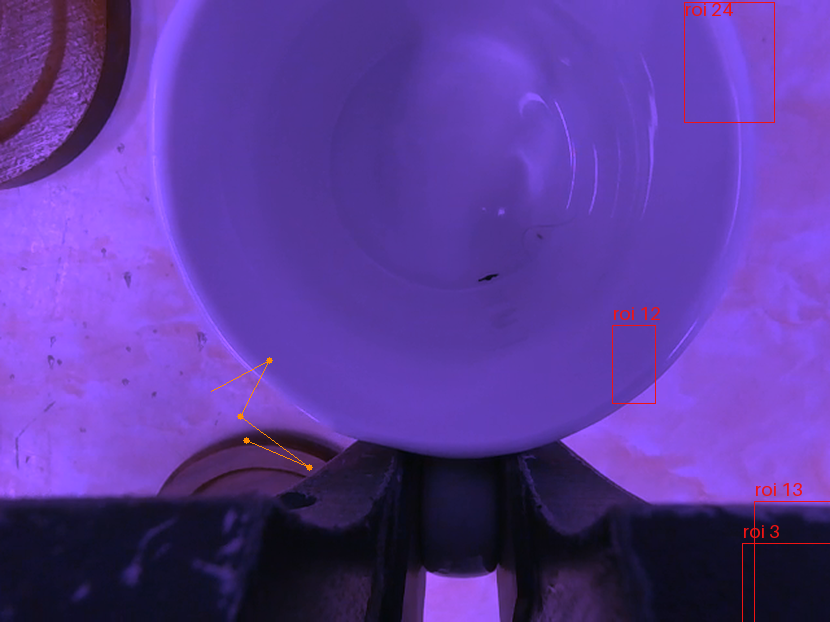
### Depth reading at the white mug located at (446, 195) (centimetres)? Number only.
15.9

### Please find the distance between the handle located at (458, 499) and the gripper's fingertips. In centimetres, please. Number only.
4.8

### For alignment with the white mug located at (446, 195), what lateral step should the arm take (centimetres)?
left 0.5

